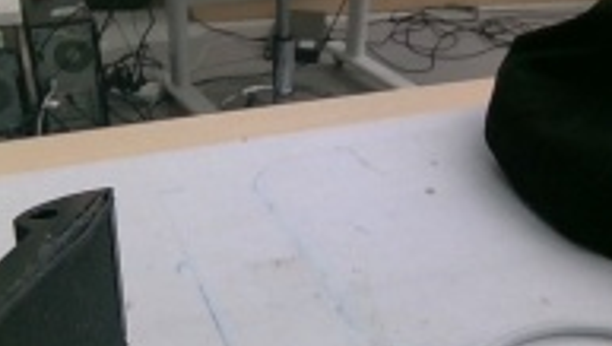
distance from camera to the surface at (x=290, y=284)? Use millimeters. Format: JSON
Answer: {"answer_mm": 323}
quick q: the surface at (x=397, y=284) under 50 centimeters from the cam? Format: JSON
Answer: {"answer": true}
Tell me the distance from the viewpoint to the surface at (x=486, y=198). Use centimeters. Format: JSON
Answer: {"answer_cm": 39.5}
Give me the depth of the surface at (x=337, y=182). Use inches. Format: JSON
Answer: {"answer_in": 16.0}
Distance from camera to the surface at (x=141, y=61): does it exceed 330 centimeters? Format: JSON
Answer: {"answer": false}
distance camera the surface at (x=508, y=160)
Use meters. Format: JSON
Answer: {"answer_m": 0.397}
